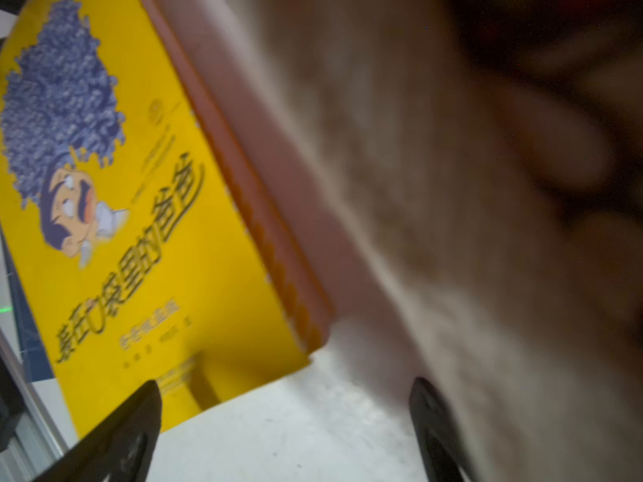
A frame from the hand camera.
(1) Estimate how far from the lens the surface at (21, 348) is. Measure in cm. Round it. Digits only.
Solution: 17
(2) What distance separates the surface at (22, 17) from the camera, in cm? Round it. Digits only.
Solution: 13
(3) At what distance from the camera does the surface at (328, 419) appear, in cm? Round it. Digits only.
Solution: 12
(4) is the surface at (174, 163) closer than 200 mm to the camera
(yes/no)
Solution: yes
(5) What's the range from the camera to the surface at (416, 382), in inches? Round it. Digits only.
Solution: 4
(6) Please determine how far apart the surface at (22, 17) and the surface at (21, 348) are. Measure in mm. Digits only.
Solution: 201
